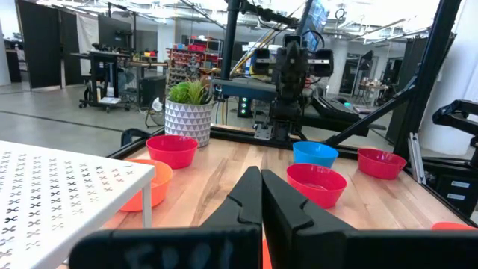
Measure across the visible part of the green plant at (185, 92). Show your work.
True size ≈ 12.2 cm
Opposite edges: (169, 92), (208, 92)
Size in the image = 208 - 169 = 39 px
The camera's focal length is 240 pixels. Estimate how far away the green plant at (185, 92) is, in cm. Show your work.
Distance = focal length × true size / size in the image = 240 × 12.2 / 39 = 75.1 cm
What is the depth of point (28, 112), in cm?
297.8
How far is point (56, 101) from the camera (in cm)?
349.8
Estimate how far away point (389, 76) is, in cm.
421.5
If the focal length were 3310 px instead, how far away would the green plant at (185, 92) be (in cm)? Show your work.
Distance = focal length × true size / size in the image = 3310 × 12.2 / 39 = 1035.4 cm
